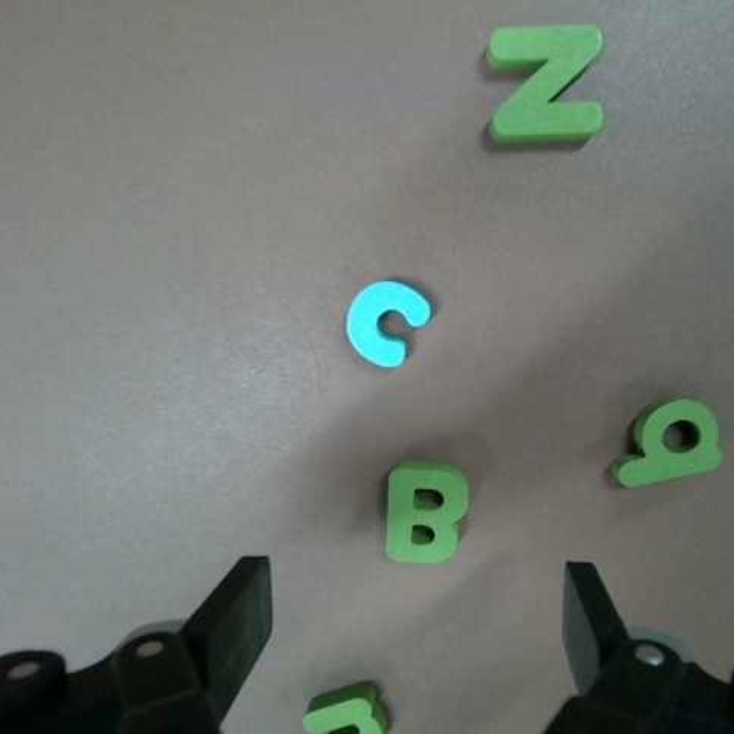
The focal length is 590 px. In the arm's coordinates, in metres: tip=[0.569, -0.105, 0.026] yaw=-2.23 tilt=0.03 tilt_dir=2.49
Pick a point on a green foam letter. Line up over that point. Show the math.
Green foam letter: at (424, 526)
Spot straight below the gripper: (422, 559)
Error right in the picture: about 0.001 m
Error up in the picture: about 0.008 m
Picture right, in the arm's axes = (cos(yaw), sin(yaw)) = (cos(-2.23), sin(-2.23)) = (-0.612, -0.790)
Picture up, in the arm's axes = (-sin(yaw), cos(yaw)) = (0.790, -0.612)
Move = error right * picture right + error up * picture up = 0.001 * (-0.612, -0.790) + 0.008 * (0.790, -0.612) = (0.006, -0.006) m
Goal = tip + move = (0.569, -0.105) + (0.006, -0.006) = (0.575, -0.111) m
Distance to move = sqrt(0.006^2 + (-0.006)^2) = 0.008 m
Lined up before moving (within 0.02 m)? 0.008 < 0.02, so yes
